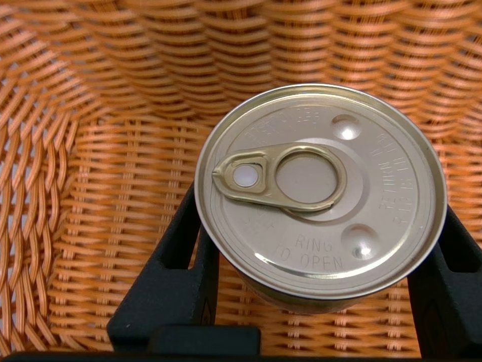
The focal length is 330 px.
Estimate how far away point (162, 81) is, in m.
0.154
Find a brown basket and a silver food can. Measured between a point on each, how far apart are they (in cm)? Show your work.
Brown basket: pixel (98, 82), depth ≈ 15.9 cm
Silver food can: pixel (322, 197), depth ≈ 8.7 cm
Offset in the image plane ≈ 11.3 cm
Depth offset = 15.9 - 8.7 = 7.2 cm
Distance = √(offset in the image plane² + depth offset²) = √(11.3² + 7.2²) = 13.4 cm
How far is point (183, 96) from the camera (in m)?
0.163
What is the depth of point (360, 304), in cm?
16.2
